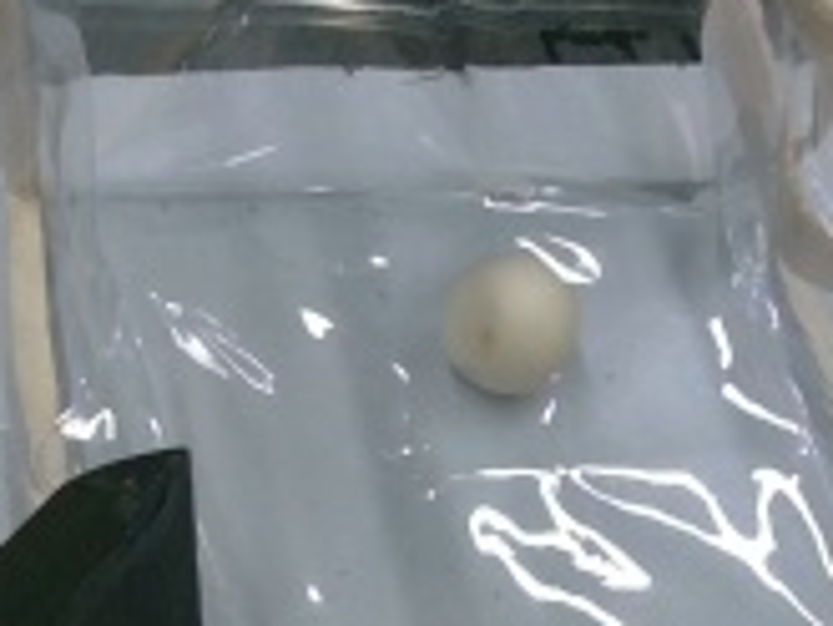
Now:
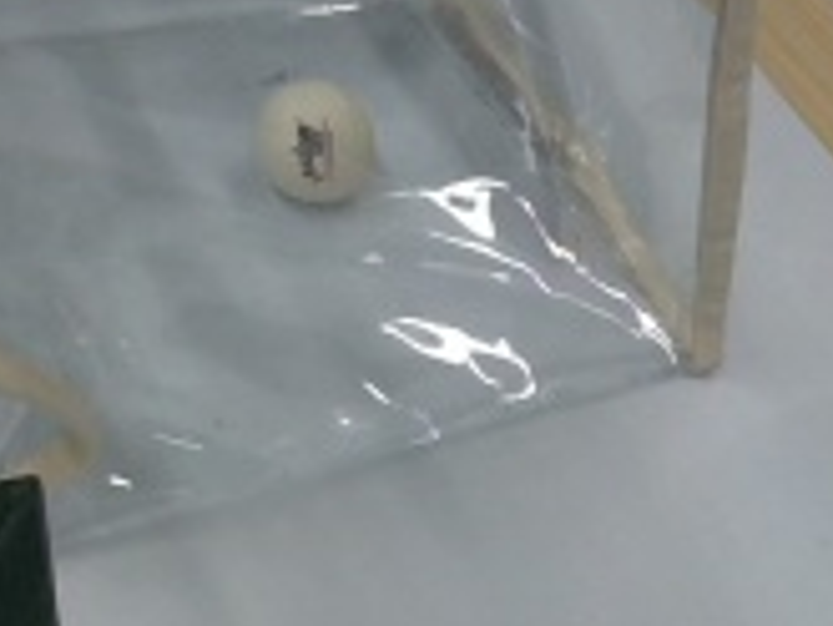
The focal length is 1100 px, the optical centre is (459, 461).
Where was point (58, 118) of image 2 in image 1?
[306, 308]
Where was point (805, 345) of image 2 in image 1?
out of view
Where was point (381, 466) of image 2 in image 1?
out of view
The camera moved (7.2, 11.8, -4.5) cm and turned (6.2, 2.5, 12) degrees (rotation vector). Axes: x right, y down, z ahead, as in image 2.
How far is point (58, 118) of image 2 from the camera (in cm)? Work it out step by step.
In image 1: (306, 308)
Lens distortion: small
With the camera's turn undone = (306, 308) rotated by (-6.2, -2.5, -12) degrees = (242, 467)
Parallax in y = 467 - 118 = 349 px
Pixels from centre = 467 - 461 = 6 px
Depth = (focal length * move down - pixels from centre * move ahead) / parallax = (1100 * 11.8 - 6 * (-4.5)) / 349 = (12980 - (-27)) / 349 = 13007 / 349 = 37.3 cm
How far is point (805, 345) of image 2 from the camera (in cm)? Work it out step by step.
In image 1: out of view, so can't triangulate
Estimated depth ~ 37.1 cm
